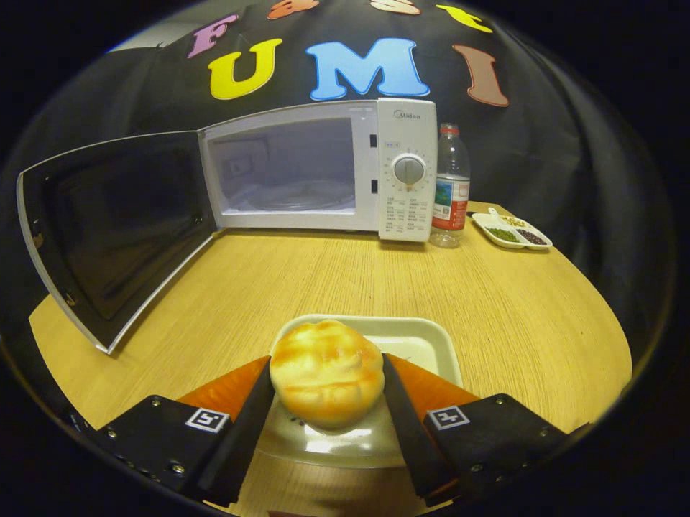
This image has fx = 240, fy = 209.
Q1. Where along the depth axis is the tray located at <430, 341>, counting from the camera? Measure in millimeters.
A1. Around 197 mm

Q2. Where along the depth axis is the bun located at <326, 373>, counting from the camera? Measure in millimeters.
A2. Around 105 mm

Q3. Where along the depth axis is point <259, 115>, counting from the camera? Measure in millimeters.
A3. Around 282 mm

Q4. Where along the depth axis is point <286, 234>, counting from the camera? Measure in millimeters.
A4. Around 441 mm

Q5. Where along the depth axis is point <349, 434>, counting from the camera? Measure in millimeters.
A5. Around 119 mm

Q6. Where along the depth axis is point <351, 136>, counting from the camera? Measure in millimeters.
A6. Around 302 mm

